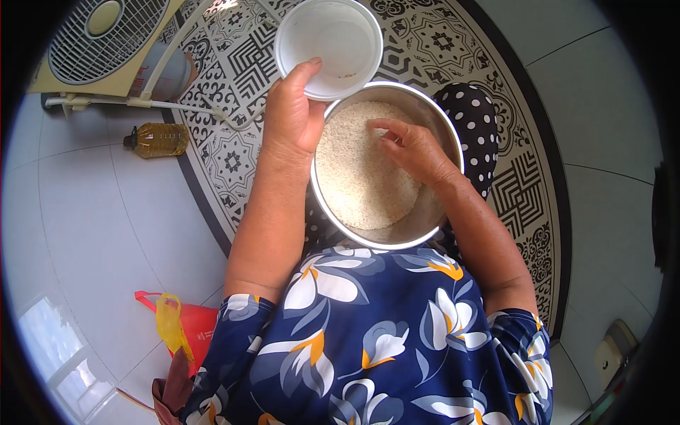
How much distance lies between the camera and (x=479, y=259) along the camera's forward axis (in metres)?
0.242

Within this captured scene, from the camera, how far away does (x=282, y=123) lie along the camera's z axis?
0.648ft

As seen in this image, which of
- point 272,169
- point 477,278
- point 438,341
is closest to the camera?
point 438,341

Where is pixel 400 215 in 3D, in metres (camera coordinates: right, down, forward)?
(0.120, -0.004, 0.394)

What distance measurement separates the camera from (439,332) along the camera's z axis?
17.7 centimetres

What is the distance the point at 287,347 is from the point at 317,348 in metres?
0.029

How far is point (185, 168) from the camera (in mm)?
877

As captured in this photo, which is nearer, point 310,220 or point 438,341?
point 438,341

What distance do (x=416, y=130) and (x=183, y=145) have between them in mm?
1057

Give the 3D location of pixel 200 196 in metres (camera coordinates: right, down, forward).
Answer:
(-0.643, -0.100, 0.901)

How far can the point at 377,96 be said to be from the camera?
1.019 feet

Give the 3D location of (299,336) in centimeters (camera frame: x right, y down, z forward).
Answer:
(-3.6, 11.7, 19.1)

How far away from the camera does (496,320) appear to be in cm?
18.6

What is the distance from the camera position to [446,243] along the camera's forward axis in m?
0.336

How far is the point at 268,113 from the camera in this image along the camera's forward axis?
0.200 m

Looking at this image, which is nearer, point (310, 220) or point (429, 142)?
point (429, 142)

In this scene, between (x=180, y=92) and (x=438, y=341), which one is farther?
(x=180, y=92)

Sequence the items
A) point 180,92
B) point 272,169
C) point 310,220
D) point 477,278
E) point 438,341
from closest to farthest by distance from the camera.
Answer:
1. point 438,341
2. point 272,169
3. point 477,278
4. point 310,220
5. point 180,92

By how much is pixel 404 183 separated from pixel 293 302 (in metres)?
0.298

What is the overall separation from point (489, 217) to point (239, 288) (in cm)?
33.4

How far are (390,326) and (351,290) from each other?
0.192ft

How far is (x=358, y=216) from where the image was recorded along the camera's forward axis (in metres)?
0.372

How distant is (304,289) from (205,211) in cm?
91.1
